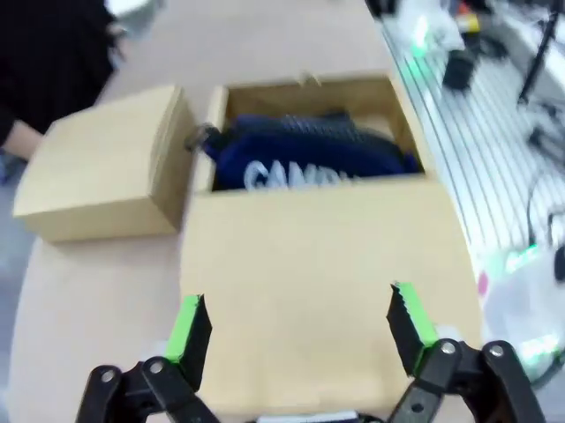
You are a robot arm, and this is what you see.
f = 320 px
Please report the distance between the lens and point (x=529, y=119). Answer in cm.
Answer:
60.0 cm
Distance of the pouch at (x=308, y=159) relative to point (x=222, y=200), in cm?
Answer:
9.5 cm
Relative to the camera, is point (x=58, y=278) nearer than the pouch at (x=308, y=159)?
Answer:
no
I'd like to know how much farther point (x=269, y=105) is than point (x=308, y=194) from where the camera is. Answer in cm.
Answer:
14.6 cm
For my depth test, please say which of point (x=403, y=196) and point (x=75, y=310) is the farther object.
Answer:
point (x=75, y=310)
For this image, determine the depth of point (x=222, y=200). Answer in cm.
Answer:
30.3 cm
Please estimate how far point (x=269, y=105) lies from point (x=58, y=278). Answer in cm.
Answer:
39.9 cm
